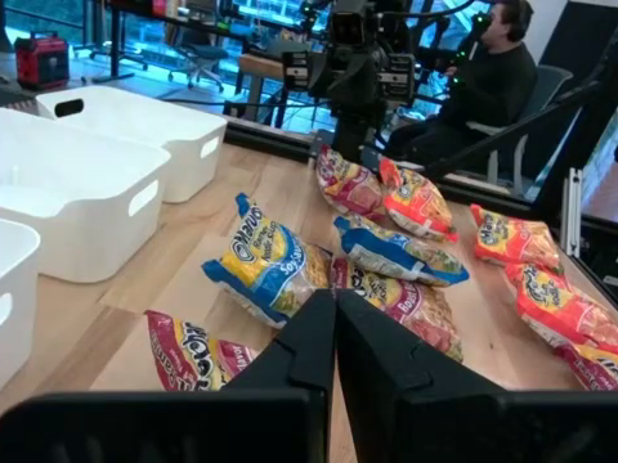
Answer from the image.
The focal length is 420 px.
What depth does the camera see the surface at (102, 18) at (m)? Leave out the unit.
3.732
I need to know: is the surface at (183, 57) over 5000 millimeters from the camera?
no
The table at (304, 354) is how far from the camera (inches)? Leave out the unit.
2.7
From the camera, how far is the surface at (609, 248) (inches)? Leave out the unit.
31.3
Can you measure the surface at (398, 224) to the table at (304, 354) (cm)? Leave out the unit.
52.4
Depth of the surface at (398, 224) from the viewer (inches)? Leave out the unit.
22.7
